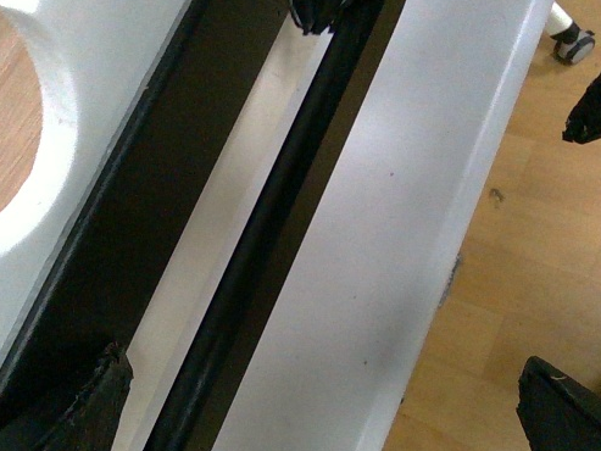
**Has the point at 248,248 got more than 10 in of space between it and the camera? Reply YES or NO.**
NO

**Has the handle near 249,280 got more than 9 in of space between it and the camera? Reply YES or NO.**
NO

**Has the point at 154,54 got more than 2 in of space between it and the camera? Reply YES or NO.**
YES

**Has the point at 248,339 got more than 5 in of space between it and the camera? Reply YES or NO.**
NO

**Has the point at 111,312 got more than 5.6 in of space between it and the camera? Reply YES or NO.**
NO

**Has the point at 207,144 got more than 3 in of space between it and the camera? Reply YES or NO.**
YES

